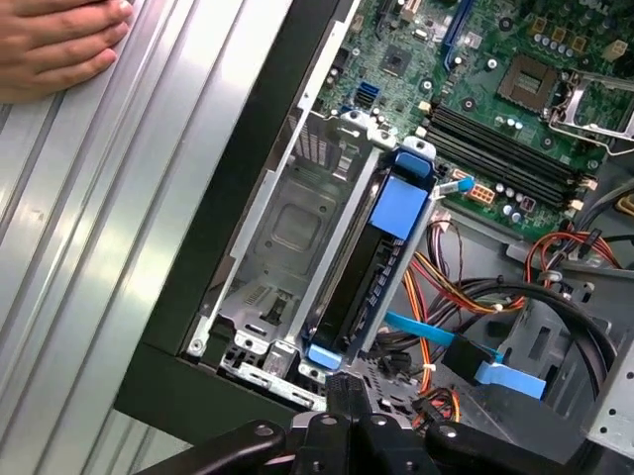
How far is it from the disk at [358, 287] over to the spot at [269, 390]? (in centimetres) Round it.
About 7cm.
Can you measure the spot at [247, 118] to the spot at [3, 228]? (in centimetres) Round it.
Somewhere around 31cm.
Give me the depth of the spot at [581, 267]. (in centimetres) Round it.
It's about 29cm away.
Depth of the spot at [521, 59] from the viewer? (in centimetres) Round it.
Maybe 33cm.
